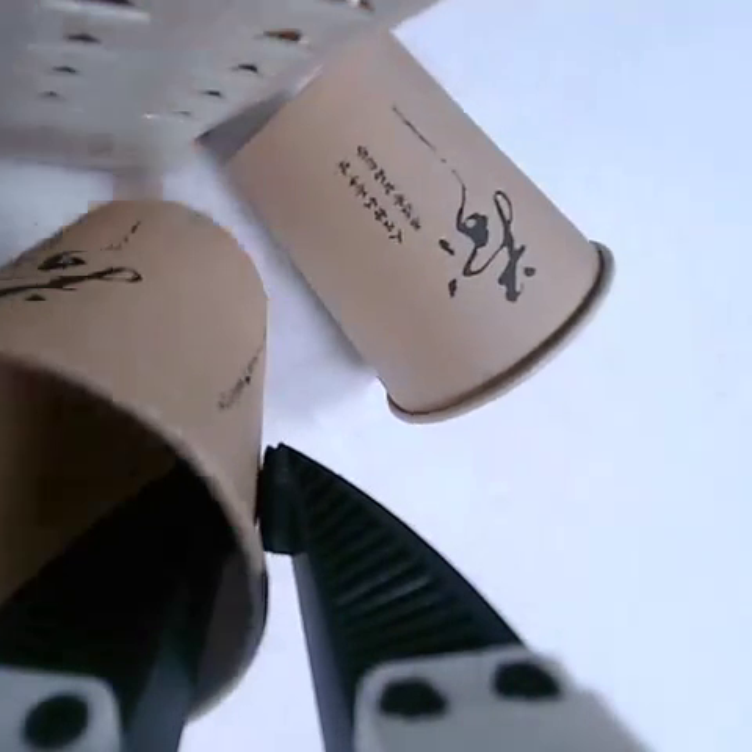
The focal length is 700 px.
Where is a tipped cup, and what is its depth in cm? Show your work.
Position in the image: (414, 235)
Opposite edges: (280, 109), (533, 365)
Span in the image = sqrt((533 - 280)^2 + (365 - 109)^2) = 360 px
True span: about 8.5 cm
Distance from the camera = focal length * true span / span in the image = 700 * 8.5 / 360 = 16.5 cm
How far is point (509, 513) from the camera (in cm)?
26.0
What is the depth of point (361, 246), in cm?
17.0
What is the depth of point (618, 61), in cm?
26.6
